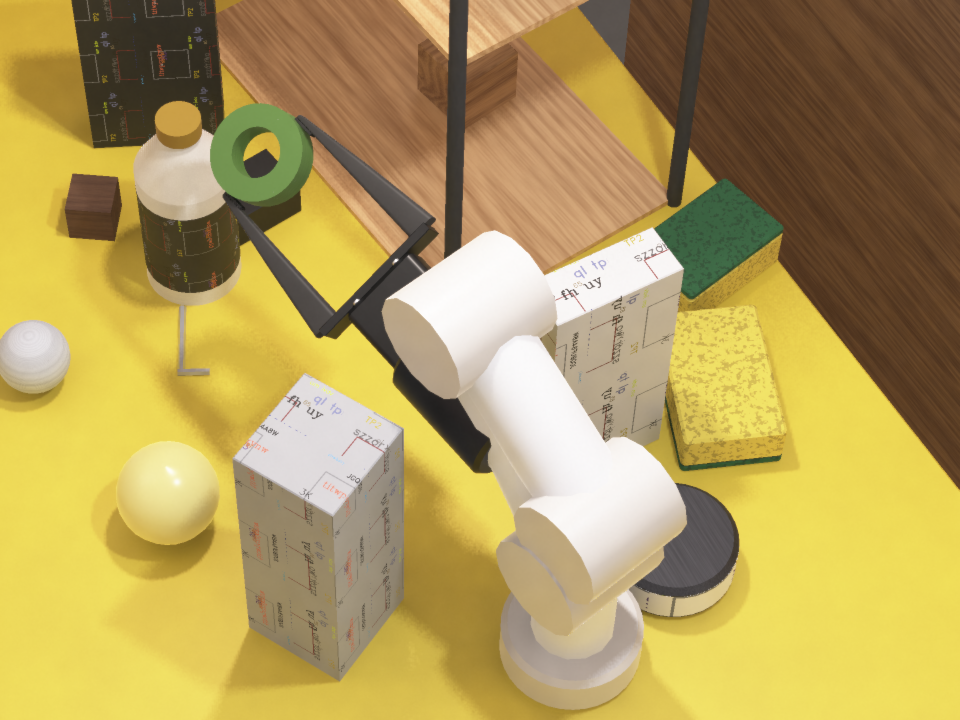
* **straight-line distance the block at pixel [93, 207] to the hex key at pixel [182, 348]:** 0.4 feet.
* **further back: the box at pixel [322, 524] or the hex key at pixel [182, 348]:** The hex key.
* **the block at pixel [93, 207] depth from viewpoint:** 6.0 feet.
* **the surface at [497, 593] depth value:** 5.5 feet.
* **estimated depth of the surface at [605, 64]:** 6.4 feet.
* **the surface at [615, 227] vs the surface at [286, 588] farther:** The surface at [615, 227].
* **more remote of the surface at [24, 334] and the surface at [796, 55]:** The surface at [796, 55].
